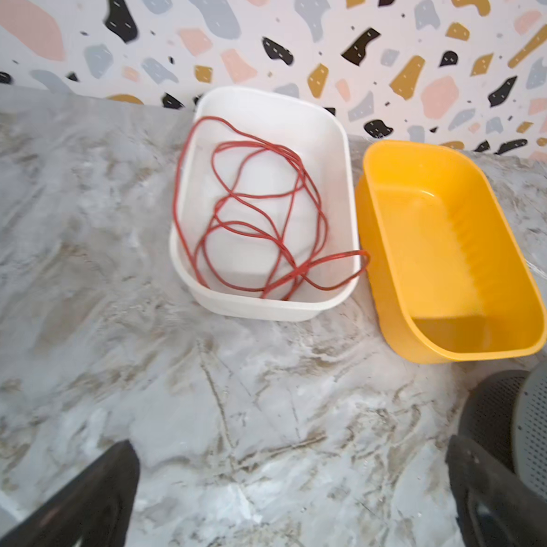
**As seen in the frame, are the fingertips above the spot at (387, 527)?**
yes

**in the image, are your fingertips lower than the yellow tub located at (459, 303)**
yes

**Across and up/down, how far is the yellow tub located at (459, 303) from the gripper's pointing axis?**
7.8 inches to the right, 3.8 inches down

